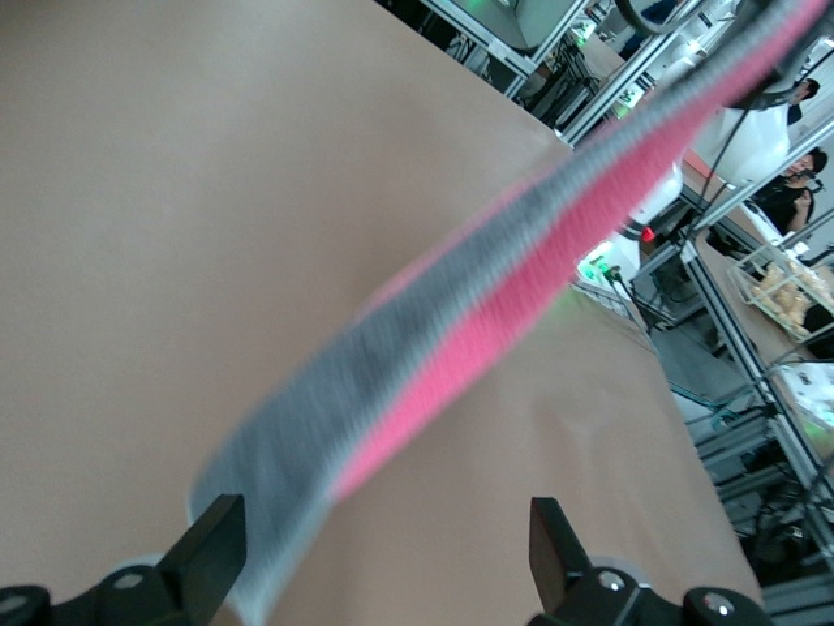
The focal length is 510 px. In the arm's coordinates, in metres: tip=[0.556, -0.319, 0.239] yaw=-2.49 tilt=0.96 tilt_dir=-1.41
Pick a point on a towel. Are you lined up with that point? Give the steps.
Towel: pixel (495, 313)
Spot straight below the gripper: below the image
Offset right in the image ~ 0.026 m
Offset up in the image ~ 0.071 m
Image right, in the arm's axes = (cos(yaw), sin(yaw)) = (cos(-2.49), sin(-2.49)) = (-0.795, -0.606)
Image up, in the arm's axes = (-sin(yaw), cos(yaw)) = (0.606, -0.795)
Move = offset right * image right + offset up * image up = 0.026 * (-0.795, -0.606) + 0.071 * (0.606, -0.795) = (0.022, -0.072) m
Goal = tip + move = (0.556, -0.319) + (0.022, -0.072) = (0.578, -0.391) m
Length of the move = sqrt(0.022**2 + (-0.072)**2) = 0.075 m
Lined up (within 0.02 m)? 0.075 >= 0.02, so no
